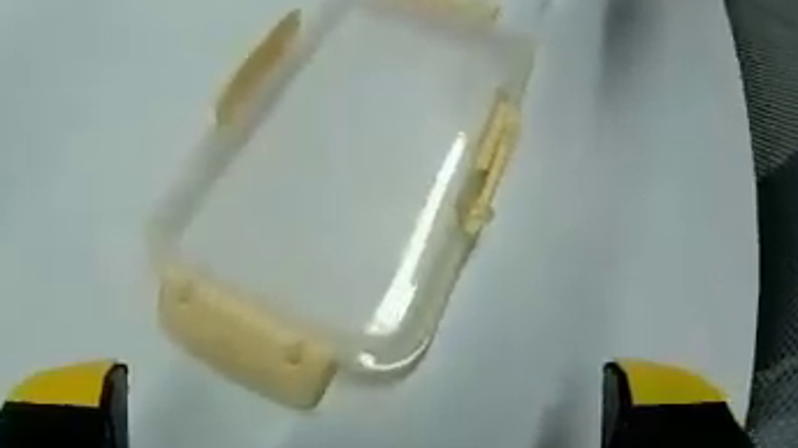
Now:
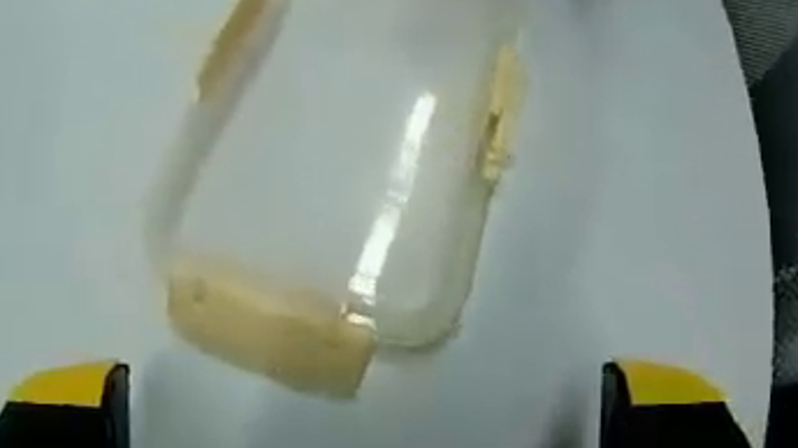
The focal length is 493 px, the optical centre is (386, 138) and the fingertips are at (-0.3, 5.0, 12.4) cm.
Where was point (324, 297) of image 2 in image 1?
[299, 317]
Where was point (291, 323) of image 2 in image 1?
[263, 338]
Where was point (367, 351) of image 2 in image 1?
[329, 371]
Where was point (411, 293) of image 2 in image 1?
[382, 322]
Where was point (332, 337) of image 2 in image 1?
[296, 355]
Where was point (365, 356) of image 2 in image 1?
[326, 375]
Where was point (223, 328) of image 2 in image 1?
[208, 332]
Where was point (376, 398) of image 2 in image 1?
[339, 415]
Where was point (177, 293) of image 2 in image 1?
[166, 297]
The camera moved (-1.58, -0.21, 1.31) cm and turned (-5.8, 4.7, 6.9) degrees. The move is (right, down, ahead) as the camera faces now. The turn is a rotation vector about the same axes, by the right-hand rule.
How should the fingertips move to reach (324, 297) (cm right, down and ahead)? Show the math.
Match in image 1: (299, 317)
Lens distortion: small
With the camera's turn undone = (299, 317) rotated by (5.8, -4.7, -6.9) degrees = (279, 276)
Parallax in x = 279 − 324 = -45 px
Pixels from centre = 279 − 386 = -107 px
Depth = (focal length × move right − pixels from centre × move ahead) / parallax = (493 × (-1.58) − (-107) × 1.31) / (-45) = (-778.94 − (-140.17)) / (-45) = -638.77 / (-45) = 14.2 cm
Right of the camera ≈ -1.9 cm
Down from the camera ≈ 4.8 cm
From the fingertips = (right, down, depth) − fingertips = (-1.9, 4.8, 14.2) − (-0.3, 5.0, 12.4) = (-1.6, -0.2, 1.8) cm
Between the fingers? no
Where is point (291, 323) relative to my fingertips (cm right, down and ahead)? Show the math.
Match in image 1: (263, 338)
Lens distortion: significant, but it mostly cancels in the depth
With the camera's turn undone = (263, 338) rotated by (5.8, -4.7, -6.9) degrees = (246, 301)
Parallax in x = 246 − 291 = -45 px
Pixels from centre = 246 − 386 = -140 px
Depth = (focal length × move right − pixels from centre × move ahead) / parallax = (493 × (-1.58) − (-140) × 1.31) / (-45) = (-778.94 − (-183.4)) / (-45) = -595.54 / (-45) = 13.2 cm
Right of the camera ≈ -2.7 cm
Down from the camera ≈ 5.3 cm
From the fingertips = (right, down, depth) − fingertips = (-2.7, 5.3, 13.2) − (-0.3, 5.0, 12.4) = (-2.4, 0.3, 0.8) cm
Between the fingers? maybe
